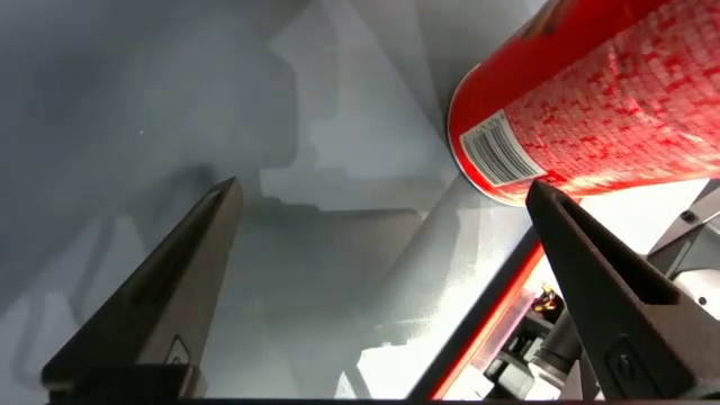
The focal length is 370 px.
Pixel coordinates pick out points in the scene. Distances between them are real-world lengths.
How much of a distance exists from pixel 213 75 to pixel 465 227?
12.2 centimetres

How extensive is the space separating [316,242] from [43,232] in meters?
0.102

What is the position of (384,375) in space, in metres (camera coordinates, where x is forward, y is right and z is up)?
(0.149, 0.010, -0.067)

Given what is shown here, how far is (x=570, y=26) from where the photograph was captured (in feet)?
0.312

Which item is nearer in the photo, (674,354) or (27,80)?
(674,354)

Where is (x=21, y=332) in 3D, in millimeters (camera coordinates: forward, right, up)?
(134, -122, -45)

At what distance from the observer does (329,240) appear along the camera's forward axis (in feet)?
0.493

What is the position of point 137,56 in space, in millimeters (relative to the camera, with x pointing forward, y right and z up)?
(148, -89, 61)

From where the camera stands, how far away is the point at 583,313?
0.318 feet

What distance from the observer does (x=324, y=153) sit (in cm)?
15.3

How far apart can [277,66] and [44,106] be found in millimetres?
90

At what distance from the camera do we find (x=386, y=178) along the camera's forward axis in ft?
0.510

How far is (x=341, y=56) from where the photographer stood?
0.517ft

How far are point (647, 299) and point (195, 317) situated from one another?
107 millimetres

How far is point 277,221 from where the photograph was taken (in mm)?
149

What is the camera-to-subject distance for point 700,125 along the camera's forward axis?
80mm

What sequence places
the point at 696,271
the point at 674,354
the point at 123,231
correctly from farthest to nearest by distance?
the point at 696,271, the point at 123,231, the point at 674,354

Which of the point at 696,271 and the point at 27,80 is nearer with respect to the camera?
the point at 27,80

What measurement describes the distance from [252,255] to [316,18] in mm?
103

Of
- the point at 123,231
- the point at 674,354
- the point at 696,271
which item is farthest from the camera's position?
the point at 696,271

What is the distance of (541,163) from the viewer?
0.122 metres

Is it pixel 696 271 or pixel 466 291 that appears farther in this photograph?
pixel 696 271

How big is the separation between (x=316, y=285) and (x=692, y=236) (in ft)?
1.197
